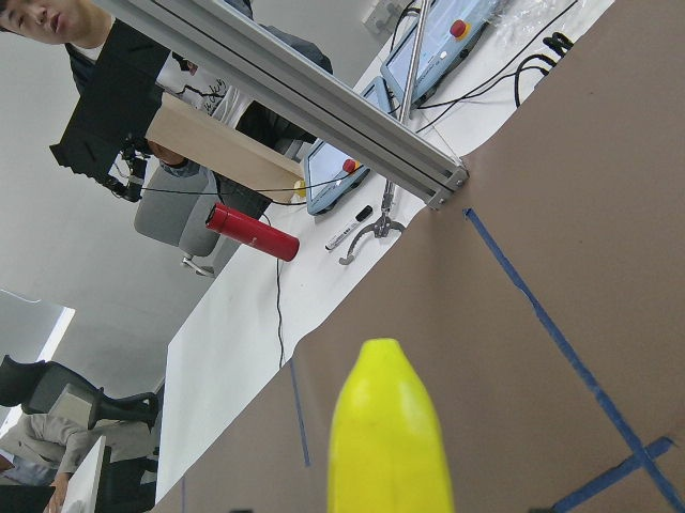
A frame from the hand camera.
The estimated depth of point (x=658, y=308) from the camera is 15.9 in.
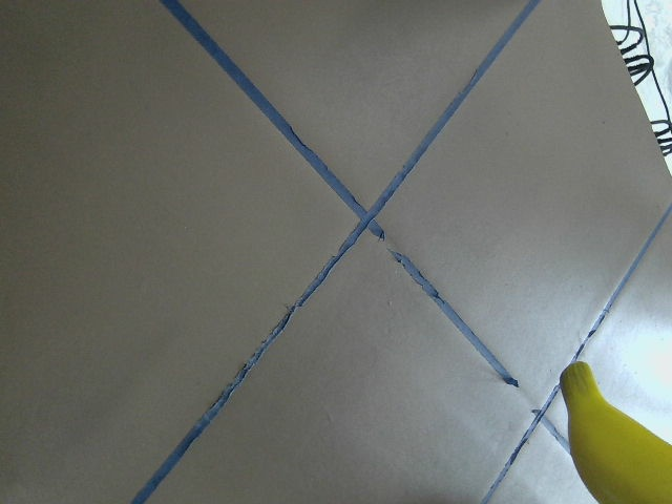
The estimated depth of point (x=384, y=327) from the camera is 19.3 in.
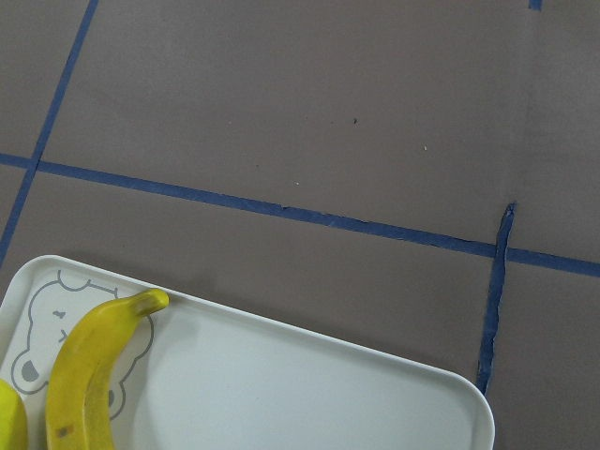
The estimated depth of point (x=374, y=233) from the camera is 13.2 in.
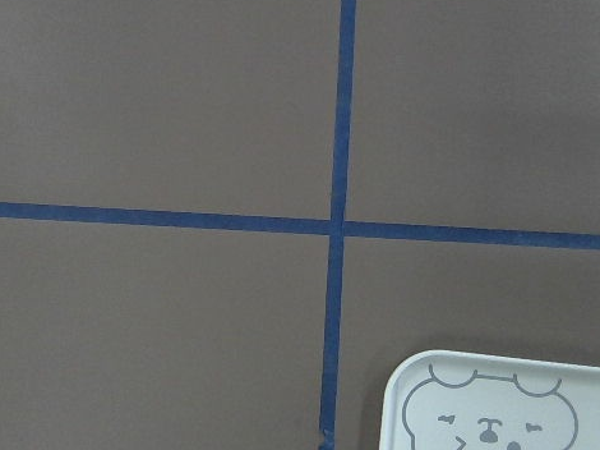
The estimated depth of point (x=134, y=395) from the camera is 14.9 in.
